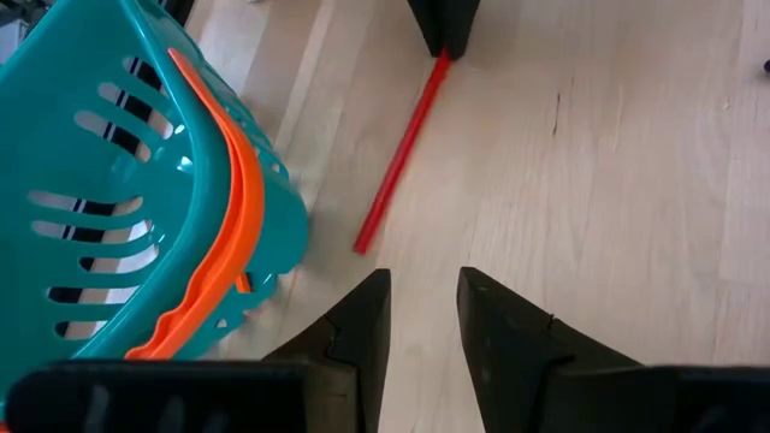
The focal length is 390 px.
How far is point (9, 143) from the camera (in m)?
0.216
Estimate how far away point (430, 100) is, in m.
0.216
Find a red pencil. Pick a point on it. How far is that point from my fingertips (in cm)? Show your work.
Where the fingertips would meet: at (424, 288), depth ~ 11.0 cm
Red pencil: at (403, 149), depth ~ 21.4 cm
Ahead = object depth - fingertip depth = 21.4 - 11.0 = 10.4 cm
Right of the fingertips ~ -0.2 cm
Down from the fingertips ~ -5.8 cm
Distance = sqrt(ahead**2 + right**2 + down**2) = sqrt(10.4**2 + (-0.2)**2 + (-5.8)**2) = 11.9 cm
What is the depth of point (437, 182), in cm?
20.1
